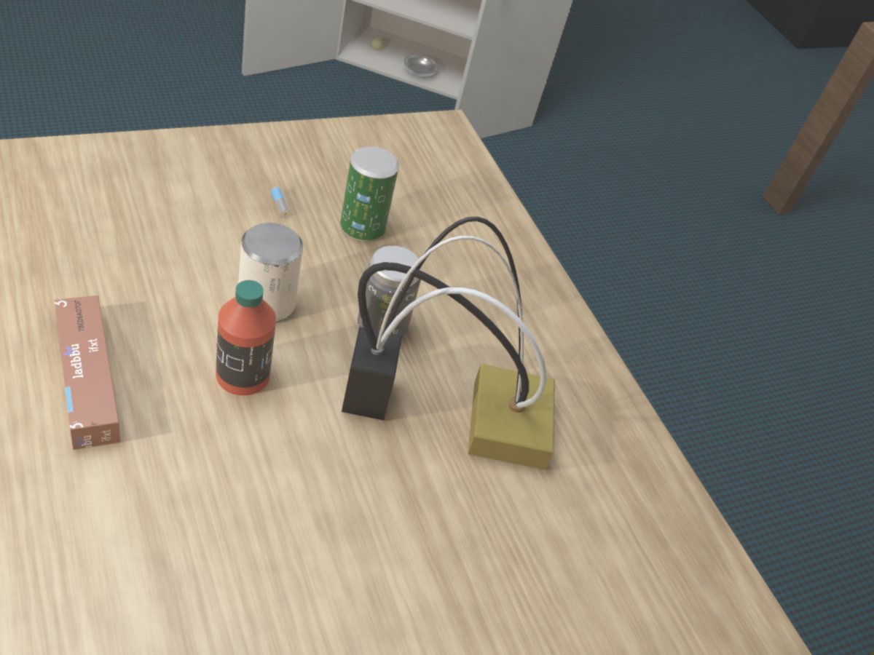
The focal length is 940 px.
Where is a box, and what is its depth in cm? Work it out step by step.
Location: (87, 372)
Endpoints: (63, 374), (109, 368)
Apparent size = sqrt((109 - 63)^2 + (374 - 368)^2) = 46 px
Physical size: about 4.9 cm
Distance from the camera = focal length * physical size / apparent size = 940 * 4.9 / 46 = 100.1 cm
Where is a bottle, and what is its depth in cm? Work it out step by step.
Location: (245, 340)
Endpoints: (217, 336), (273, 339)
Apparent size = sqrt((273 - 217)^2 + (339 - 336)^2) = 56 px
Physical size: about 6.2 cm
Distance from the camera = focal length * physical size / apparent size = 940 * 6.2 / 56 = 104.1 cm
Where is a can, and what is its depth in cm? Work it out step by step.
Location: (368, 193)
Endpoints: (361, 240), (377, 147)
Apparent size = sqrt((377 - 361)^2 + (240 - 147)^2) = 94 px
Physical size: about 13.3 cm
Distance from the camera = focal length * physical size / apparent size = 940 * 13.3 / 94 = 133.0 cm
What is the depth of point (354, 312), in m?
1.24
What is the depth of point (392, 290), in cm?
114.3
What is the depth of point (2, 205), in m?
1.25
